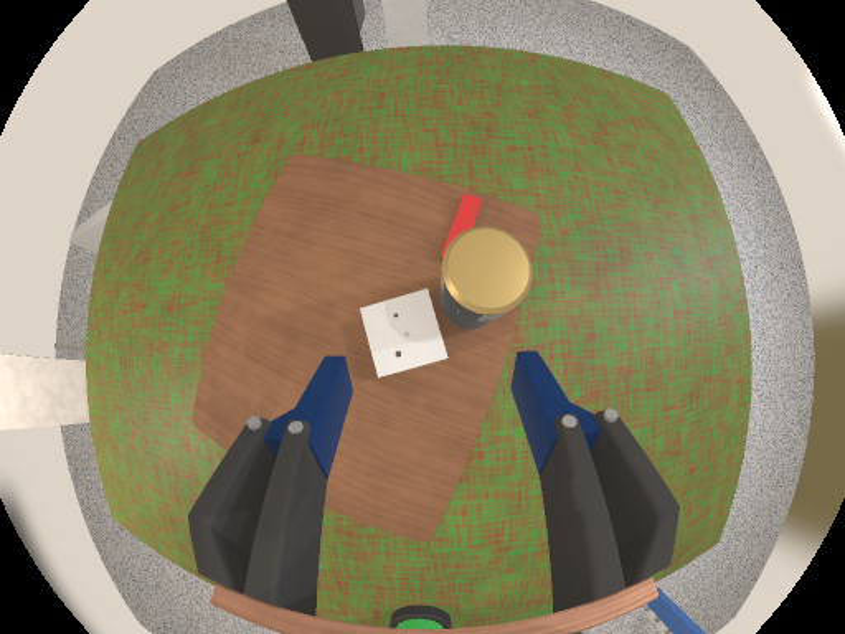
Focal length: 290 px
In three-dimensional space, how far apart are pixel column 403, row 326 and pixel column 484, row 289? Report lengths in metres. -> Approx. 0.098 m.
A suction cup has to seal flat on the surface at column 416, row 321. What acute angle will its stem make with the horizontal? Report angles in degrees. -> Approx. 90°.
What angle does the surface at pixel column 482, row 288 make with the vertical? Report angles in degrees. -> Approx. 90°.
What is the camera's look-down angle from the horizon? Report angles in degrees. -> Approx. 82°.
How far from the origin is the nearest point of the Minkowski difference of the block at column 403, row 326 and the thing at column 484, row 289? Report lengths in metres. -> Approx. 0.009 m.
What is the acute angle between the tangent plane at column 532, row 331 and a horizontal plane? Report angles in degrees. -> Approx. 0°.
